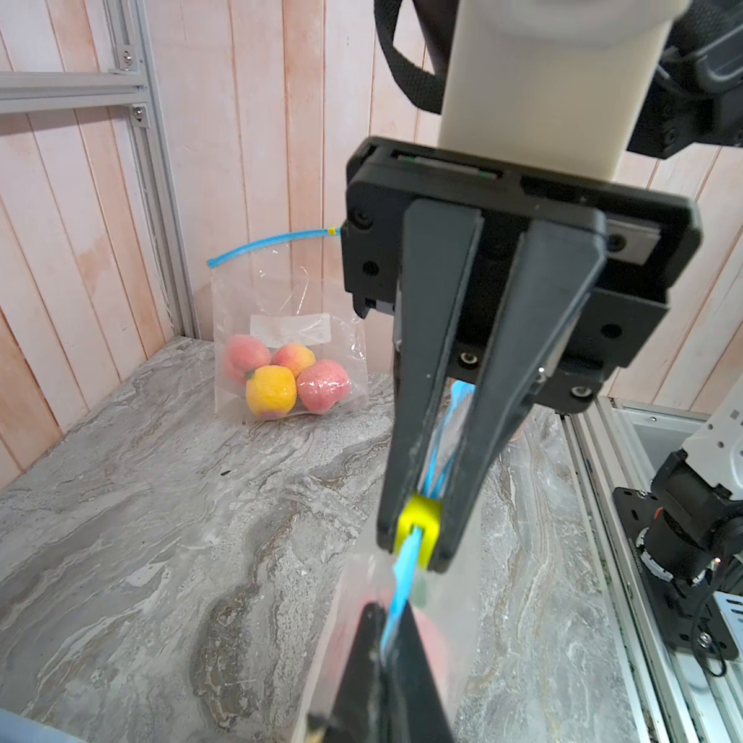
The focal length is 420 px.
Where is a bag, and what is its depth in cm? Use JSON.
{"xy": [291, 362], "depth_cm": 61.1}
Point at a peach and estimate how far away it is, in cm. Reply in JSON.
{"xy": [324, 382], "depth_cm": 59.1}
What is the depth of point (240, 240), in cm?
68.2
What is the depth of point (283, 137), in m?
0.597
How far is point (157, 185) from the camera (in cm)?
62.7
